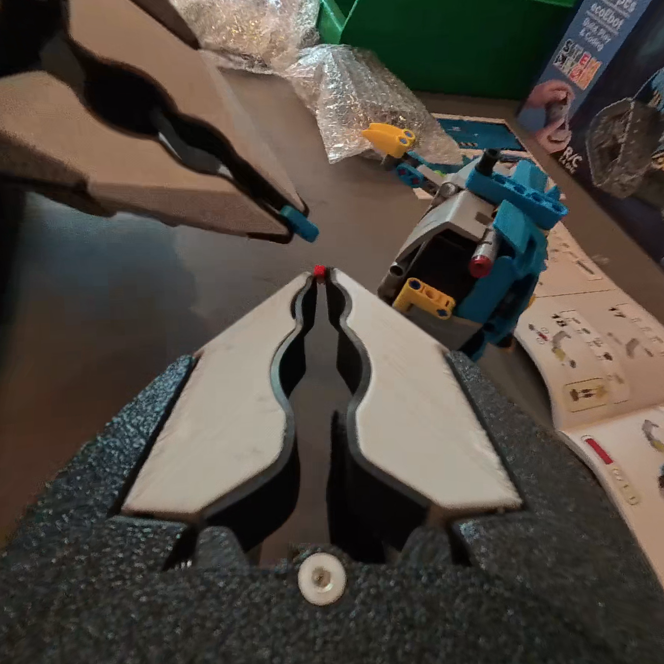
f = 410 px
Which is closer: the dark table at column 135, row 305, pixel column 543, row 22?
the dark table at column 135, row 305
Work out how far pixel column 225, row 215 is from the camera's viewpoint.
13 centimetres
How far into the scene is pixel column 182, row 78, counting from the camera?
13 centimetres
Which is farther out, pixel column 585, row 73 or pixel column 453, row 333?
pixel column 585, row 73
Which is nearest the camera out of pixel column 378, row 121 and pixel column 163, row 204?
pixel column 163, row 204
